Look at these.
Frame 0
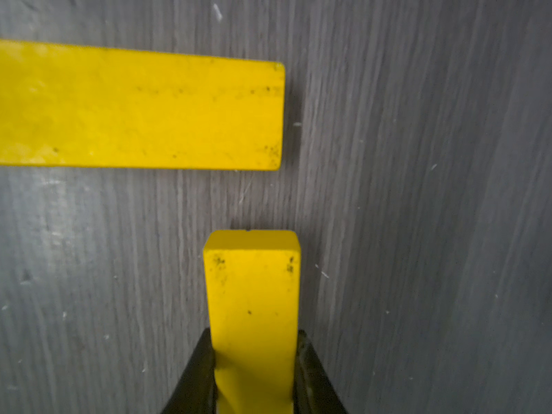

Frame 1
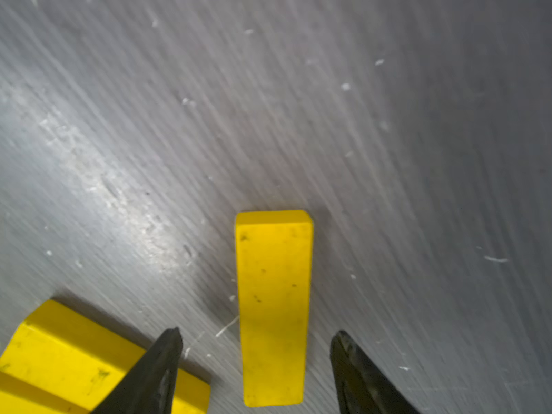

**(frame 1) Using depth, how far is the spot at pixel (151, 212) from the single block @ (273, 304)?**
Around 61 millimetres

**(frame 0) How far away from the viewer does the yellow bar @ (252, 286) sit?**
Around 71 millimetres

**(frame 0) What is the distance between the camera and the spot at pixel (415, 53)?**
Around 89 millimetres

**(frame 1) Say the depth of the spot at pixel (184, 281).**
Around 105 millimetres

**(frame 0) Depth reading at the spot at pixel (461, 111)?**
Around 98 millimetres

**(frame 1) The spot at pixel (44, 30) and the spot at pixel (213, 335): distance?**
Around 130 millimetres

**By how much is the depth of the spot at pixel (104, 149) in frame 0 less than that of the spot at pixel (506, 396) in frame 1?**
85 millimetres

